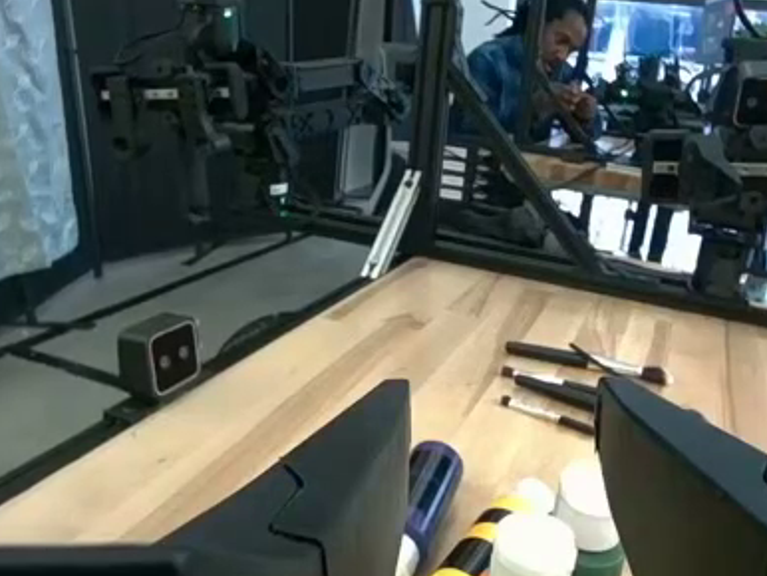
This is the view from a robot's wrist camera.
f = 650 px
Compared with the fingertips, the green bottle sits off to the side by 3.5 cm right.
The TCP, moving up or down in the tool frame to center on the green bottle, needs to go 9.1 cm down.
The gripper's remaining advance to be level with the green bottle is 9.9 cm.
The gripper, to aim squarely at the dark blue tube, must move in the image down.
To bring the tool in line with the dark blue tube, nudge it left.
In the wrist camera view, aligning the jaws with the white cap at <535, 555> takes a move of 1.5 cm right and 8.7 cm down.
